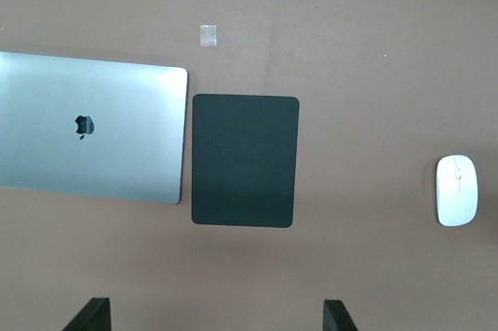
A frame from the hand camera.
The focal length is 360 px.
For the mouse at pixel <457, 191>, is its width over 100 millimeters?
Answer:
No.
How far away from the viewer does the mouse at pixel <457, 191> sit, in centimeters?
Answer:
54.2 centimeters.
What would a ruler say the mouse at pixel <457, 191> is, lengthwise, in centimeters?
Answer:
10.9 centimeters.
